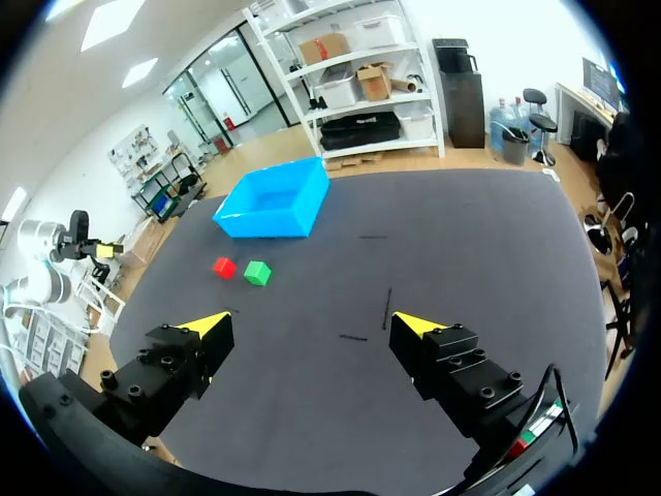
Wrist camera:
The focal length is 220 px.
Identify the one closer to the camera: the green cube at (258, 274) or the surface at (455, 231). The surface at (455, 231).
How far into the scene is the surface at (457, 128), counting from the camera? Around 54.0 in.
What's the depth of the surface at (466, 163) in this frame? Around 53.4 in.
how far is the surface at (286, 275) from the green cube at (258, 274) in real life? Around 1.8 in.
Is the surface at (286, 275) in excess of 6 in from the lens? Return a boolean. True
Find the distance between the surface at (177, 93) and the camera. Around 121.5 in.
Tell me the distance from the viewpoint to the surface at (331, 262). Around 13.6 in.
